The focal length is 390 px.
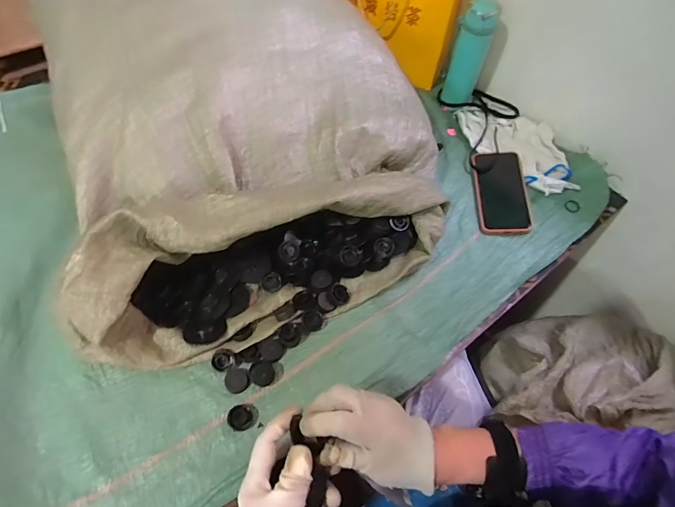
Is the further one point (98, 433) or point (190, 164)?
point (190, 164)

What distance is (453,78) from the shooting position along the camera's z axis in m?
0.73

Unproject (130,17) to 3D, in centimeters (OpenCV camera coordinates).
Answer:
(-26.3, -29.9, 49.8)

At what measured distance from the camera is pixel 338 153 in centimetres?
53.9

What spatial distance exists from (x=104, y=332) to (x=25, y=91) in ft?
1.95

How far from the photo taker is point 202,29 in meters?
0.50

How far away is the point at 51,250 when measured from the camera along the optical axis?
555mm

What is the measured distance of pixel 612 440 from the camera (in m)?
0.35

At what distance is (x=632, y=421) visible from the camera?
1.692 ft

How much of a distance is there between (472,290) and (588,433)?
0.720 ft

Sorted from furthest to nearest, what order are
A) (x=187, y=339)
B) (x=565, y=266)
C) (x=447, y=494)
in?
(x=565, y=266), (x=187, y=339), (x=447, y=494)

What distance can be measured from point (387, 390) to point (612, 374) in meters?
0.33

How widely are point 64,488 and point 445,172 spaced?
663mm

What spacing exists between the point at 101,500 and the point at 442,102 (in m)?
0.81

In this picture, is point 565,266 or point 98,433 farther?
point 565,266

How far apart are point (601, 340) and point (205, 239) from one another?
608mm

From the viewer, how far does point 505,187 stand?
652mm

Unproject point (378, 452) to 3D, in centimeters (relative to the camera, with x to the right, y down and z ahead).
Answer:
(3.5, 17.0, 33.6)

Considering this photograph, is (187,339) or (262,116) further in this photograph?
(262,116)

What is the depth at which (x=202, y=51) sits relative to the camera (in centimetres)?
49.6

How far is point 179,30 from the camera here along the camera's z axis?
0.49 metres

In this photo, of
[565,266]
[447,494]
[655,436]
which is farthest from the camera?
[565,266]

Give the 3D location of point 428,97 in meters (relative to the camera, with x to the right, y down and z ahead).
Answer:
(0.176, -0.302, 0.763)
